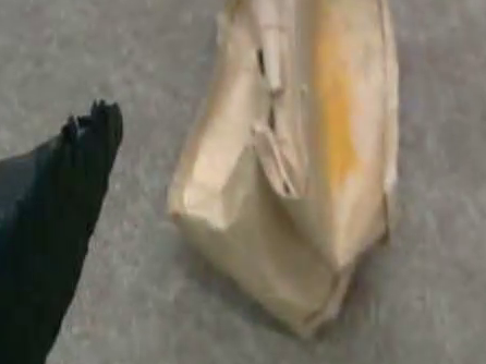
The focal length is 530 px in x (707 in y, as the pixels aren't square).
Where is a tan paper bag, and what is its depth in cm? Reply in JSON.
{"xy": [301, 112], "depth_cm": 23.0}
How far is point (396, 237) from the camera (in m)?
0.27
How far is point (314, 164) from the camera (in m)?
0.22
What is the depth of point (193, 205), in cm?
22.3
